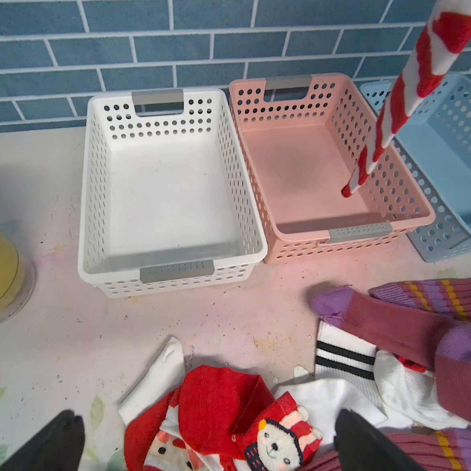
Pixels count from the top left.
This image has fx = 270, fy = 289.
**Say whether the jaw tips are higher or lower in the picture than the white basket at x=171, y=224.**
lower

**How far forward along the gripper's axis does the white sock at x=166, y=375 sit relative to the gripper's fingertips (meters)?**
0.158

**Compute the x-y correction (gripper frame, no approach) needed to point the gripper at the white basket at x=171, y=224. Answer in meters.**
left 0.058, down 0.054

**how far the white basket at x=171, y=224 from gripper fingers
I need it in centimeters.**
33.5

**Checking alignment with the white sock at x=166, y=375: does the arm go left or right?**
left

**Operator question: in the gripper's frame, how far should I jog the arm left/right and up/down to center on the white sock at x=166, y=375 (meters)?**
left 0.049, down 0.162

